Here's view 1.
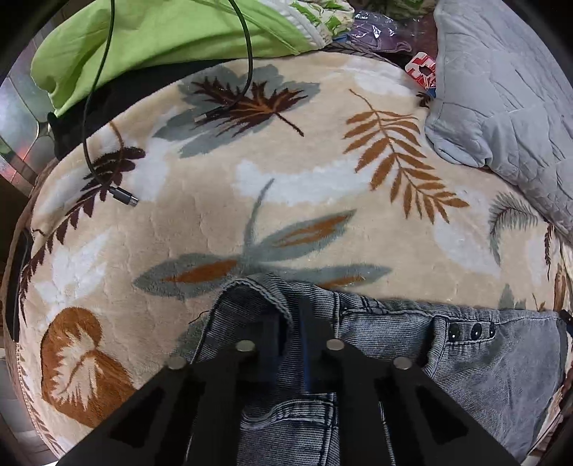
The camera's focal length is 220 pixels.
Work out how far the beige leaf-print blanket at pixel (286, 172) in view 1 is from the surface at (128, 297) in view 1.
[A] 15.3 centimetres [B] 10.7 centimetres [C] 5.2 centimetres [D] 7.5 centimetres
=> A
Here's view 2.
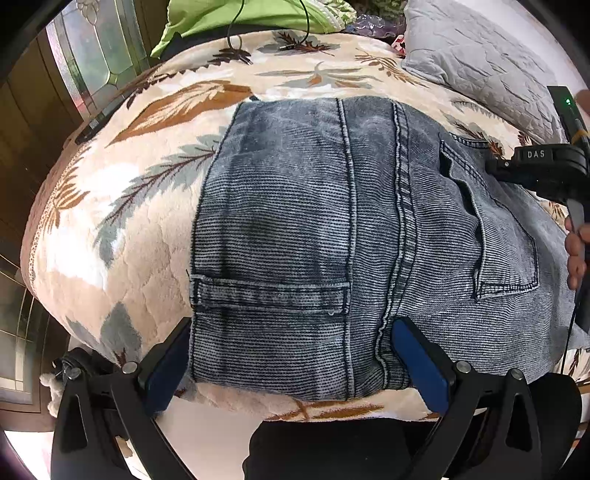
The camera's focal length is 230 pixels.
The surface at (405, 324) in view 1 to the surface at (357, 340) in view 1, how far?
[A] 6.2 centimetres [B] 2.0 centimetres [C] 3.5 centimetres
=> C
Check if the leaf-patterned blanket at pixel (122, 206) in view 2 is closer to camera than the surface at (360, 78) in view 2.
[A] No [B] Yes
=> B
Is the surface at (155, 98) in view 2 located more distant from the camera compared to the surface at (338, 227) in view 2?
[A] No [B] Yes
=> B
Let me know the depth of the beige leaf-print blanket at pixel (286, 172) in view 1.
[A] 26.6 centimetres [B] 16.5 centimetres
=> B
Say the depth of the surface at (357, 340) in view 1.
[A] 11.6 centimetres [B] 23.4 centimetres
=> A
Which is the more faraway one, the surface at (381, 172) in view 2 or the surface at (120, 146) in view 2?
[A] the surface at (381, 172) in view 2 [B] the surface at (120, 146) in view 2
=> B
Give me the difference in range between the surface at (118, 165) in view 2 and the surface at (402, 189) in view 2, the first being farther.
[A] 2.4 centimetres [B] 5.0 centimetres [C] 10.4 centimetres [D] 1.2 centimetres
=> B
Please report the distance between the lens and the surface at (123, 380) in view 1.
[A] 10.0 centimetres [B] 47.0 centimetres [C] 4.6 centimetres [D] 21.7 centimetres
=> A
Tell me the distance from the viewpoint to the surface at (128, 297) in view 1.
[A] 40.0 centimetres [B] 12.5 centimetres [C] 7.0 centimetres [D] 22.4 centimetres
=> B
